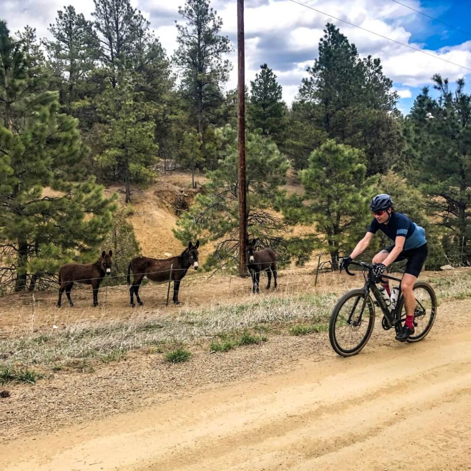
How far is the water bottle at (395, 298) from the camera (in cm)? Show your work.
Edge pixels: (396, 286), (392, 305)
Real size ≈ 27.3 cm
Size in pixels = √((396 - 392)² + (305 - 286)²) = 19 px
Focal length ≈ 410 px
Depth = focal length · real size / size in pixels = 410 · 27.3 / 19 = 589.1 cm
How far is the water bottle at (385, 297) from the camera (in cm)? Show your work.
Edge pixels: (379, 285), (391, 310)
Real size ≈ 38.4 cm
Size in pixels = √((391 - 379)² + (310 - 285)²) = 28 px
Depth = focal length · real size / size in pixels = 410 · 38.4 / 28 = 562.3 cm
